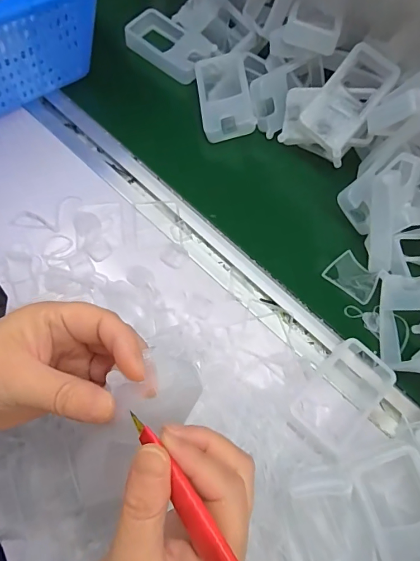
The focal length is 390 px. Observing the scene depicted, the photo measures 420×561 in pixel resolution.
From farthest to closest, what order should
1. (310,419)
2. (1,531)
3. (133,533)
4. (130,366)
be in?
(310,419) > (1,531) > (130,366) > (133,533)

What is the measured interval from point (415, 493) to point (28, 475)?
0.282 meters

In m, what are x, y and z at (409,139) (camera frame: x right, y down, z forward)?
(0.191, -0.133, 0.378)

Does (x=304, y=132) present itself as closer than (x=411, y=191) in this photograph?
No

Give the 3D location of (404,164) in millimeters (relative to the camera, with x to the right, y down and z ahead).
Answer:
(177, -104, 359)

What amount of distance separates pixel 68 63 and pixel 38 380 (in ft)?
1.163

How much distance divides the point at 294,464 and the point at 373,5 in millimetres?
489

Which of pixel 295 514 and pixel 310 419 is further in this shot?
pixel 310 419

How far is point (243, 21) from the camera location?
0.486 meters

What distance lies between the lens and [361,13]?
1.507 ft

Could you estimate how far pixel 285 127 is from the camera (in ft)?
1.407

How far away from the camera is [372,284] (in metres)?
0.373

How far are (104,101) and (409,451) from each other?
0.835m

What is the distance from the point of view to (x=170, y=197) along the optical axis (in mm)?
402

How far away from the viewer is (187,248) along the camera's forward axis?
37.7 cm

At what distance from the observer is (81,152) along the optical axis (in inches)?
16.45

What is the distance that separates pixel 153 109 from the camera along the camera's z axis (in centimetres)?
86.0

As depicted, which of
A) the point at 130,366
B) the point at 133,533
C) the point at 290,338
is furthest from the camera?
the point at 290,338

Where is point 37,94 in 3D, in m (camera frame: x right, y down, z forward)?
(-0.174, -0.186, 0.419)

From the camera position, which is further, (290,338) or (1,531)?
(290,338)

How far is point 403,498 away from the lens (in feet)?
0.887

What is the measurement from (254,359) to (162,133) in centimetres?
70.9

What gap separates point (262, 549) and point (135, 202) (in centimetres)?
31.9
